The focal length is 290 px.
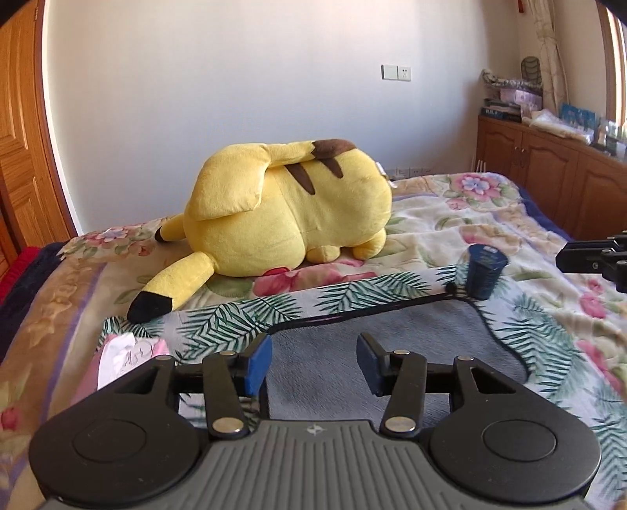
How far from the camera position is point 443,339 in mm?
320

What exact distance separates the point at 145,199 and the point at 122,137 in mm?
372

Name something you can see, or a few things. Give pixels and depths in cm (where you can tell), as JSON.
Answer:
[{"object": "yellow plush toy", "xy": [290, 211], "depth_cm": 47.9}, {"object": "towel", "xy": [391, 345]}]

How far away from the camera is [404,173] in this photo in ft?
5.098

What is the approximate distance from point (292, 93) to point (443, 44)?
0.917 m

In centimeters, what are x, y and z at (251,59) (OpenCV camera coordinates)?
(-30.2, -99.2, 108.0)

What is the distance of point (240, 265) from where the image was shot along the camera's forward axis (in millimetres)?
463

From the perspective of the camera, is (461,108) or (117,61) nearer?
(117,61)

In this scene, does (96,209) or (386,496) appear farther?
(96,209)

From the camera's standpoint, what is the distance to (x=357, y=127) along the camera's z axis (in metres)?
1.368

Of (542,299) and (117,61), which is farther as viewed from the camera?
(117,61)

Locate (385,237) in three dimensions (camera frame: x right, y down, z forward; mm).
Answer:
(135, -66, 561)

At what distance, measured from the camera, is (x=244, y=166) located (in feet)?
1.403

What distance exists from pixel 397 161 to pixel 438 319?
137.2 cm

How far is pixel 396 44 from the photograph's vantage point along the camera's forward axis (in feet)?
3.705

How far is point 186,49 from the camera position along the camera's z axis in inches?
38.17

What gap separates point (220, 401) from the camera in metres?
0.069

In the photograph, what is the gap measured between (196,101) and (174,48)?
31.7 centimetres
